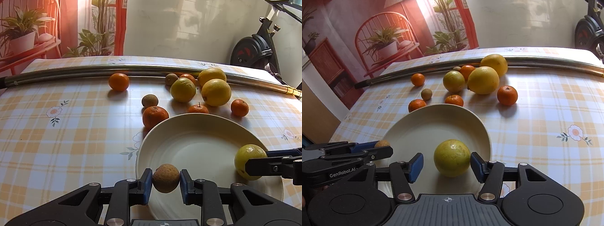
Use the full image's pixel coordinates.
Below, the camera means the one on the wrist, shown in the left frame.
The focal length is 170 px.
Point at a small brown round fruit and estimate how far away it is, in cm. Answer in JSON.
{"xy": [166, 177], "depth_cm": 13.7}
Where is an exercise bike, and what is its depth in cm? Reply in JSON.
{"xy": [256, 48], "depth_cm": 104.7}
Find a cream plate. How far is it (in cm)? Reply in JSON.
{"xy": [192, 121], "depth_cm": 25.4}
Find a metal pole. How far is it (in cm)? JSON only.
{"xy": [78, 70], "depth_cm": 32.3}
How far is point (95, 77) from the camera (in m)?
0.34
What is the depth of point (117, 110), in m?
0.28
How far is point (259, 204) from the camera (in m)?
0.07
